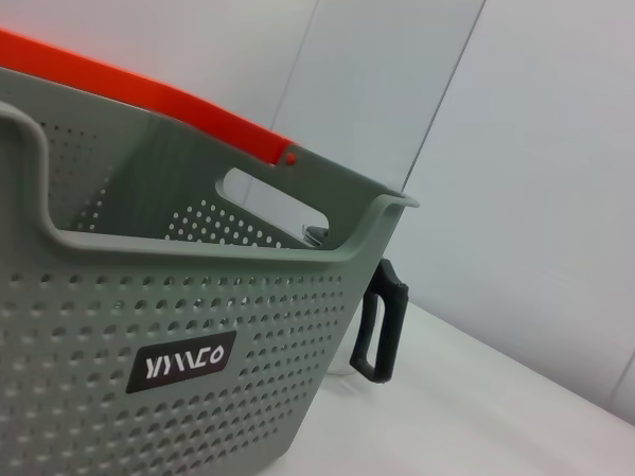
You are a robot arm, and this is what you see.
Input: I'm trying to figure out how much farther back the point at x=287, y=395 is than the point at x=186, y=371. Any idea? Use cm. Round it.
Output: 10
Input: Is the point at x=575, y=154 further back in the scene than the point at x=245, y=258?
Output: yes
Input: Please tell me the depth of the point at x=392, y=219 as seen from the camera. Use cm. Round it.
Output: 39
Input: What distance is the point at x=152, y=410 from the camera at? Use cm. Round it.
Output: 28
